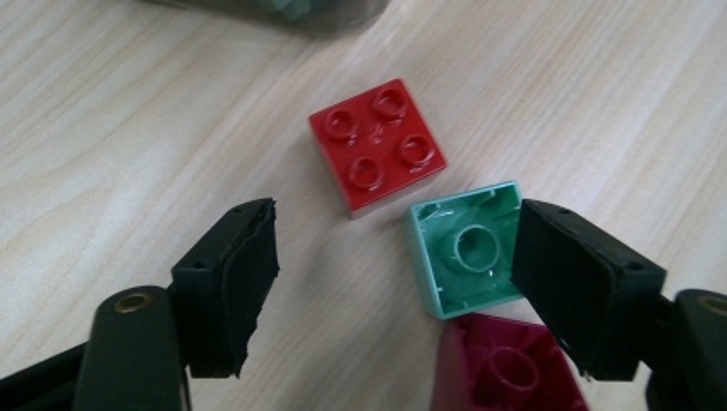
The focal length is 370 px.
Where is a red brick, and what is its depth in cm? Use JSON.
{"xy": [378, 144], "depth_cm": 11.0}
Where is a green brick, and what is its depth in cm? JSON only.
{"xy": [467, 250], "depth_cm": 10.1}
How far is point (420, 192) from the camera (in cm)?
12.8
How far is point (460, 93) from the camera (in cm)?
13.6
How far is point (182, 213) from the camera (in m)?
0.123
